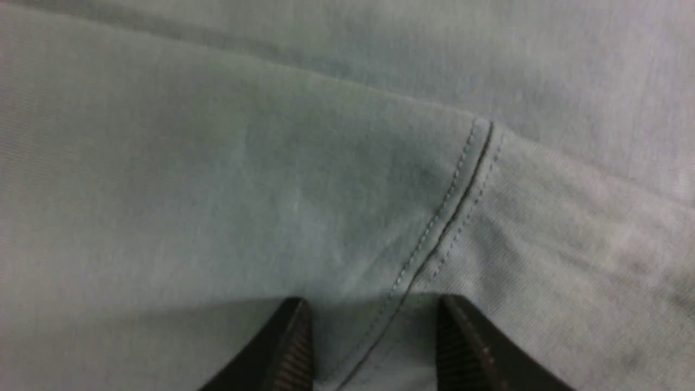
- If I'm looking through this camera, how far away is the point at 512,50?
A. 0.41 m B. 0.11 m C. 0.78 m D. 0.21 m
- B. 0.11 m
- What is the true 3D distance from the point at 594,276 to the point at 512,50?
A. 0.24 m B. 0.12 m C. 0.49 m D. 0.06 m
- D. 0.06 m
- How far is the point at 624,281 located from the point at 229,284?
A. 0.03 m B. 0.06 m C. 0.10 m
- C. 0.10 m
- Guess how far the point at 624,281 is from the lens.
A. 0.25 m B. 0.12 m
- B. 0.12 m
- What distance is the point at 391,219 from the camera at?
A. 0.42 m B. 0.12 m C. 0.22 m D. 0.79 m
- B. 0.12 m
